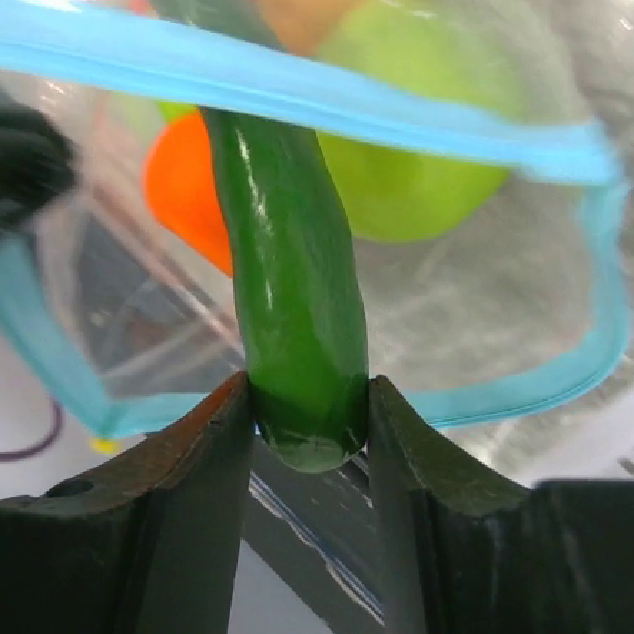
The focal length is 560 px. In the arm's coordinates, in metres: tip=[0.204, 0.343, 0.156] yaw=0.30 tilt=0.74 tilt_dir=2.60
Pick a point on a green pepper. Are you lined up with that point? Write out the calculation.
Green pepper: pixel (301, 319)
Spot straight below the gripper: (310, 386)
Error right in the image ≈ 0.008 m
Error up in the image ≈ 0.025 m
Image right, in the arm's axes = (cos(yaw), sin(yaw)) = (cos(0.30), sin(0.30)) = (0.955, 0.296)
Image up, in the arm's axes = (-sin(yaw), cos(yaw)) = (-0.296, 0.955)
Move = error right × image right + error up × image up = 0.008 × (0.955, 0.296) + 0.025 × (-0.296, 0.955) = (0.000, 0.026) m
New position = tip + move = (0.204, 0.343) + (0.000, 0.026) = (0.204, 0.369) m
Length of the move = √(0.000² + 0.026²) = 0.026 m
Lined up (within 0.02 m)? 0.026 ≥ 0.02, so no
